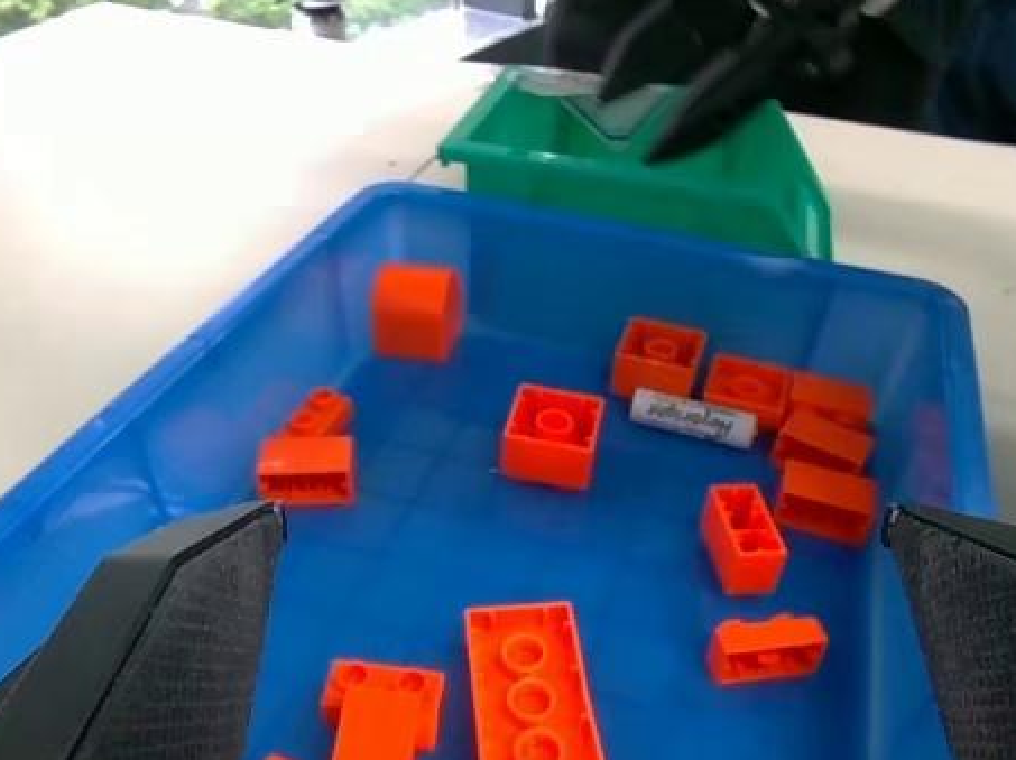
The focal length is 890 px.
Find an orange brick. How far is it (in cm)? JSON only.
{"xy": [539, 743], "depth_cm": 22.0}
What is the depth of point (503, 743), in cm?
21.9
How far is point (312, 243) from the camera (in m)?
0.317
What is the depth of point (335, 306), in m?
0.334
